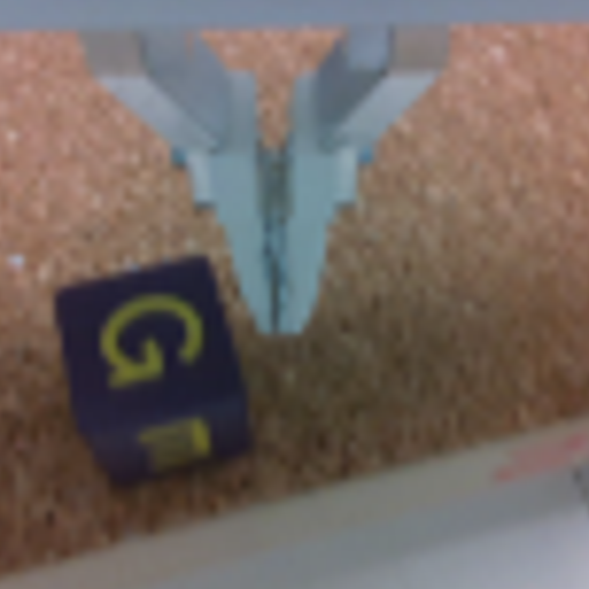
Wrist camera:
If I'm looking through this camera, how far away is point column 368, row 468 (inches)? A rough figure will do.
approximately 8 in

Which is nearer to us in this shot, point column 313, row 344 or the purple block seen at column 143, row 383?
the purple block seen at column 143, row 383

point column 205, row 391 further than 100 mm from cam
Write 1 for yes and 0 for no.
1

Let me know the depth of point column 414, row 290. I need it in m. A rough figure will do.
approximately 0.22 m

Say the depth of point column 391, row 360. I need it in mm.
approximately 206 mm

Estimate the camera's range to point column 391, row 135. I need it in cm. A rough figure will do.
approximately 24 cm

